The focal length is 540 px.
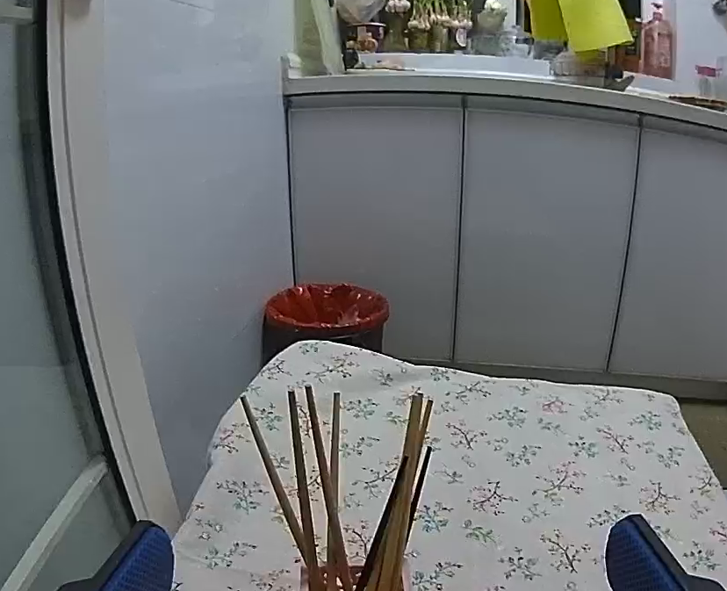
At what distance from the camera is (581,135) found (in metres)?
1.096

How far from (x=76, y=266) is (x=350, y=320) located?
848mm

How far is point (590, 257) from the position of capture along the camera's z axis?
1.183 meters

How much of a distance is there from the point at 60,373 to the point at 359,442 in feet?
1.234

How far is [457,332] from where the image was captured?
130.3 cm

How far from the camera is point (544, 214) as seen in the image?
3.838 feet

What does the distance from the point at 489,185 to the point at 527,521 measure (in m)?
0.827

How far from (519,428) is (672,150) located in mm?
821

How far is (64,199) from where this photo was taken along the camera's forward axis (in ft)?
1.135

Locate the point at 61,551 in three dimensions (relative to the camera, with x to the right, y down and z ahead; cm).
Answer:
(-23.4, 18.3, 33.0)

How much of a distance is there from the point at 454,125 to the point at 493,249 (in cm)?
29.9

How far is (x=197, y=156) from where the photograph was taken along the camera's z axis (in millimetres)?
816

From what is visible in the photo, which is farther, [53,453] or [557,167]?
[557,167]

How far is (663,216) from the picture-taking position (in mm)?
1115

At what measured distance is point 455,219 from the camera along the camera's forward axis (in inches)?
47.72

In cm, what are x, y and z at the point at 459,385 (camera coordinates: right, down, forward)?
(13.8, 12.7, 76.1)

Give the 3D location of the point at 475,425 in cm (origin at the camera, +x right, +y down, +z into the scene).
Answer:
(14.4, 16.5, 67.0)

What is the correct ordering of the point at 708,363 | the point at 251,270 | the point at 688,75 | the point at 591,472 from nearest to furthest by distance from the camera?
1. the point at 591,472
2. the point at 251,270
3. the point at 708,363
4. the point at 688,75

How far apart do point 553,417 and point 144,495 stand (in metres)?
0.515

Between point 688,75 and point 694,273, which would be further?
point 688,75

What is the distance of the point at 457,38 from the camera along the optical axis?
159.0 cm

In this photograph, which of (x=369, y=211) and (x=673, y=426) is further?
(x=369, y=211)

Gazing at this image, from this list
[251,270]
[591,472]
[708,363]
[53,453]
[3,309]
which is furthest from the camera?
[708,363]
